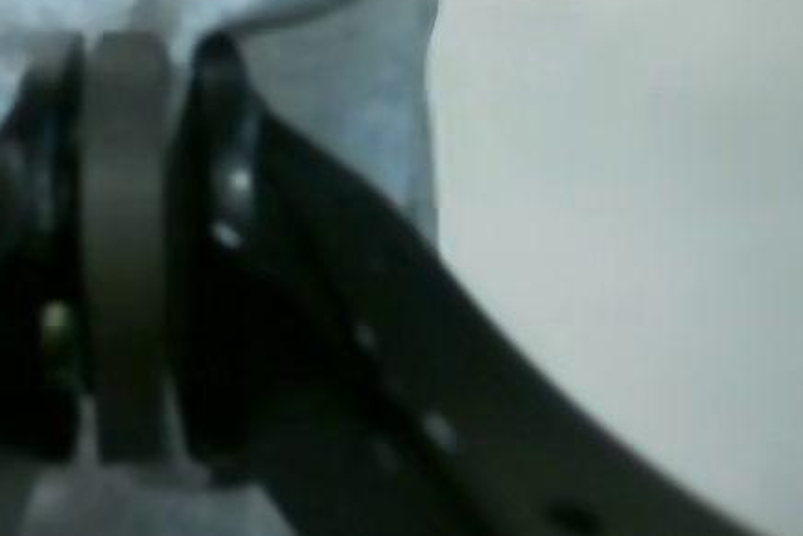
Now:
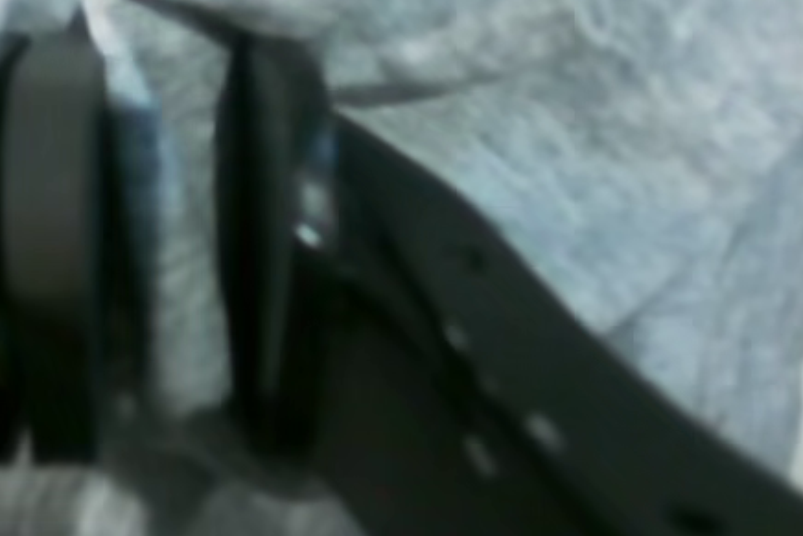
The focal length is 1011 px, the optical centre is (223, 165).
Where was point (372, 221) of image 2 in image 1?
on the gripper
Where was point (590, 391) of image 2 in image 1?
on the gripper
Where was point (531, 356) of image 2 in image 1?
on the gripper
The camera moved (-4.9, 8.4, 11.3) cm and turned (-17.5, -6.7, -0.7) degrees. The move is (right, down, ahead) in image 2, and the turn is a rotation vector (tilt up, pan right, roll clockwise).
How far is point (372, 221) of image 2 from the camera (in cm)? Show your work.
Match in image 1: it moves with the camera, so can't triangulate
Estimated depth ≈ 8.6 cm
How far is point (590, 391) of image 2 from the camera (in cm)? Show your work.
Match in image 1: it moves with the camera, so can't triangulate
Estimated depth ≈ 6.6 cm
